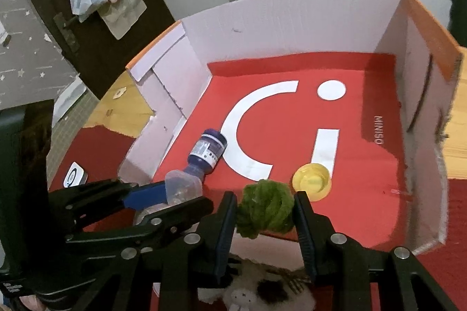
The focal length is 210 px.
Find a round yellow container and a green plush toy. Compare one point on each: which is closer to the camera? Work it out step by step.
Round yellow container: pixel (312, 179), depth: about 16.6 cm
Green plush toy: pixel (265, 206), depth: about 10.7 cm
Compare the depths: 10.7 < 16.6
Closer: green plush toy
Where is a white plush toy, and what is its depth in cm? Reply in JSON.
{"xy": [258, 295], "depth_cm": 11.4}
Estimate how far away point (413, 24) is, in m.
0.134
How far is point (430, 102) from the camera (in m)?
0.118
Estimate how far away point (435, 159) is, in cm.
10.4
